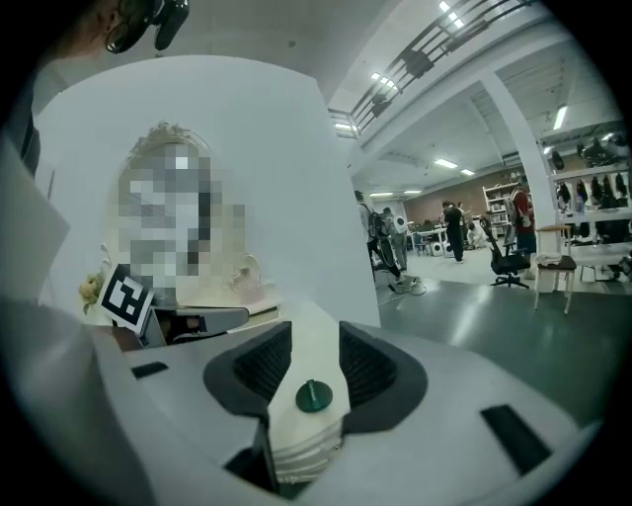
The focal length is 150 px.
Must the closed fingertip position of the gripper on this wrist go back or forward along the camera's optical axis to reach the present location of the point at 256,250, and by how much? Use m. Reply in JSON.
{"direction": "forward", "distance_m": 0.406}

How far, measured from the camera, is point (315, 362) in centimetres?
24.5

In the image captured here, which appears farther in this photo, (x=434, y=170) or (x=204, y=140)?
(x=434, y=170)

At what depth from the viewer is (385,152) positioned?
2411 millimetres

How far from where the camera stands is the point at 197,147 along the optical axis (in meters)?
0.397

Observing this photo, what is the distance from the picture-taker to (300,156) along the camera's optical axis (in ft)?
1.915

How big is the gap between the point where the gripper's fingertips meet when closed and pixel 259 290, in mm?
355

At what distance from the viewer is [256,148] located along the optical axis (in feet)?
1.685

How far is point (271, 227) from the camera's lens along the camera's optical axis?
53.3 cm

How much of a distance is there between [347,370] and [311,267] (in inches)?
19.72

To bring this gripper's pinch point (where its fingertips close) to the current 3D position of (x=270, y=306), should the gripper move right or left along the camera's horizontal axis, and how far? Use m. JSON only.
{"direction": "left", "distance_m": 0.112}

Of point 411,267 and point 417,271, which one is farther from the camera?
point 411,267

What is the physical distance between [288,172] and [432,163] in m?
4.237

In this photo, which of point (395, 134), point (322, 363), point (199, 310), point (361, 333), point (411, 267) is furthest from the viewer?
point (411, 267)

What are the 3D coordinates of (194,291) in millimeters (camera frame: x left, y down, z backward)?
(396, 129, -398)

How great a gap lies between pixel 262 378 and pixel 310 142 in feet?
2.583

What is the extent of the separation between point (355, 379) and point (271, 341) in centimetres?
5.6

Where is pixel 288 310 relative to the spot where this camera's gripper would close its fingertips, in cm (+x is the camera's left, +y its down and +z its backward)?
(9.0, 16.1, -40.4)

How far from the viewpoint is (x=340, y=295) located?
2.030ft

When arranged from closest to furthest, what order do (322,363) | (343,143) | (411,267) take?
(322,363)
(343,143)
(411,267)

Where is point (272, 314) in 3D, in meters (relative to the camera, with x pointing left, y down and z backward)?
(0.122, 0.177, -0.388)

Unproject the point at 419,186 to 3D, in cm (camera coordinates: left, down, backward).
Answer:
(-312.1, -196.3, -376.6)

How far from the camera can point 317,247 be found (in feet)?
1.946

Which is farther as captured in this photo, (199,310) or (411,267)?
(411,267)

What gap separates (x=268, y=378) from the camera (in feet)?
0.229

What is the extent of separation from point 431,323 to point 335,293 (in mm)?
1340

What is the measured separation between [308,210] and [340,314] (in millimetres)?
464
